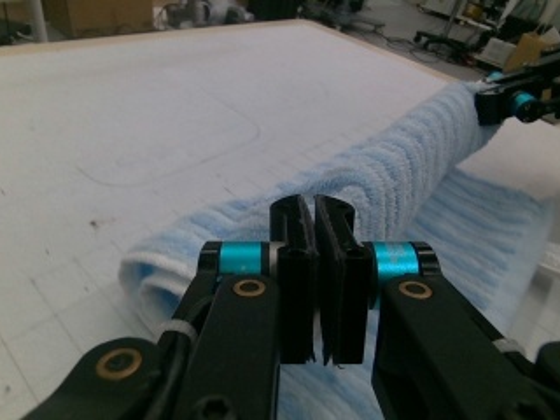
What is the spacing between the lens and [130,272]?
0.516 feet

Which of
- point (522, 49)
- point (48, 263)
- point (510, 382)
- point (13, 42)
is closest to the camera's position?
point (510, 382)

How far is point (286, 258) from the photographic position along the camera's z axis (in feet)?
0.26

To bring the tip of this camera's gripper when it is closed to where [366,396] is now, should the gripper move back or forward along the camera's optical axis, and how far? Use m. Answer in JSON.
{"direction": "forward", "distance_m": 0.034}

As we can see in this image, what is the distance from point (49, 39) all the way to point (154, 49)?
6.863 feet

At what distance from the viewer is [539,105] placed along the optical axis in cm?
23.3

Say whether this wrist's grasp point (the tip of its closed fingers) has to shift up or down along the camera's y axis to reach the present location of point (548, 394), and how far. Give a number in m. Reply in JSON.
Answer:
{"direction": "down", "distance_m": 0.017}

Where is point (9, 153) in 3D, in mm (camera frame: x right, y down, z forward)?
(-172, -36, 235)

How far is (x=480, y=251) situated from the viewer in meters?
0.24

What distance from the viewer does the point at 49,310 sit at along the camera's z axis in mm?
160

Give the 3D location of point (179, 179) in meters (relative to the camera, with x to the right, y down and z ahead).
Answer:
(-0.066, -0.020, 0.246)

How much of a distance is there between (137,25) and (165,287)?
102.22 inches

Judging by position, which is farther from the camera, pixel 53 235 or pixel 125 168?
pixel 125 168

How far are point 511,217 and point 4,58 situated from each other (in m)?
0.44

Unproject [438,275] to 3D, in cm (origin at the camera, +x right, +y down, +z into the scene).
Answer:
(3.2, 1.3, 7.9)

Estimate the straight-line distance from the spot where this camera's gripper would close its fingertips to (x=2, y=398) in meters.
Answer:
0.12

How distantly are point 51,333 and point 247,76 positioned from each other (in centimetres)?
32.1

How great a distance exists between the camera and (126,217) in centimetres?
21.1

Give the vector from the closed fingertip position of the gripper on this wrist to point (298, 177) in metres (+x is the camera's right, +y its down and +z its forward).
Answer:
(0.006, -0.031, 0.158)

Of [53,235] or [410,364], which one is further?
[53,235]

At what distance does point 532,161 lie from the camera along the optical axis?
1.205 ft

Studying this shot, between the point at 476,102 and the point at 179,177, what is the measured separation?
7.88 inches

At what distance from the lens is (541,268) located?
0.23 metres

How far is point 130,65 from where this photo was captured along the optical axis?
37.2cm

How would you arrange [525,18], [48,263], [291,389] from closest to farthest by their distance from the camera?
[291,389] → [48,263] → [525,18]

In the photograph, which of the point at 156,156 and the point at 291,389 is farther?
the point at 156,156

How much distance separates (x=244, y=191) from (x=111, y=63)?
226 mm
